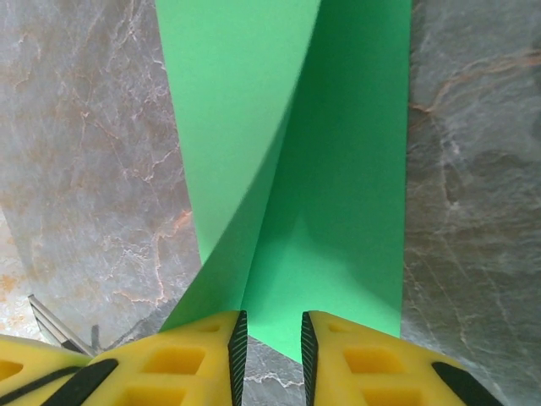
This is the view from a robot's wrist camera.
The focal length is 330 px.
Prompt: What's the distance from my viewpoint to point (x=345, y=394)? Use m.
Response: 0.054 metres

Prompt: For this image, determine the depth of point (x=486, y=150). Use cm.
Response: 7.0 centimetres

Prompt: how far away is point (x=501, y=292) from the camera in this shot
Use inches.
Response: 3.0 inches

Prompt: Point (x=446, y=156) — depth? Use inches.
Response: 3.0 inches

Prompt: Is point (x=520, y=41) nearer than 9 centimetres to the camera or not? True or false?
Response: true

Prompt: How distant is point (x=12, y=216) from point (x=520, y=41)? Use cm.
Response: 60.0 centimetres

